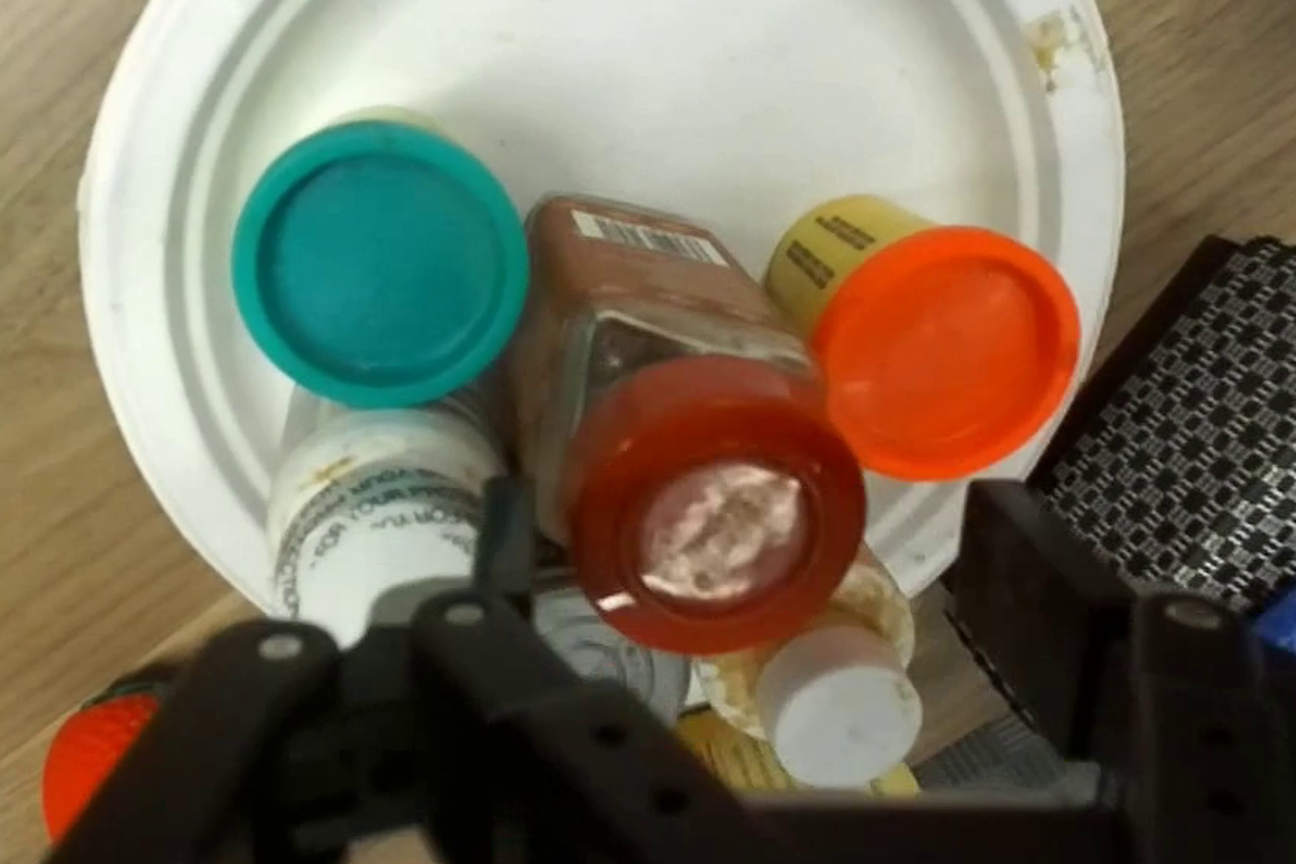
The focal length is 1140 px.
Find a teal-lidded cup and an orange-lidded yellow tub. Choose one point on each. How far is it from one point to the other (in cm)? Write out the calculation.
Teal-lidded cup: at (381, 265), depth ≈ 20.0 cm
Orange-lidded yellow tub: at (944, 353), depth ≈ 21.6 cm
Offset across the image ≈ 10.5 cm
Depth offset = 21.6 - 20.0 = 1.6 cm
Total distance = sqrt(offset across the image^2 + depth offset^2) = sqrt(10.5^2 + 1.6^2) = 10.6 cm
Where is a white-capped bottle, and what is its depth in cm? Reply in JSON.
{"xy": [838, 710], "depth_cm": 19.2}
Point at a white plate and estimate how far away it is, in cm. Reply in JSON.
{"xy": [632, 17], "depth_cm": 23.5}
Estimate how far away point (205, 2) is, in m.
0.21
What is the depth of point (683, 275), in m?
0.21
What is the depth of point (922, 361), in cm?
21.6
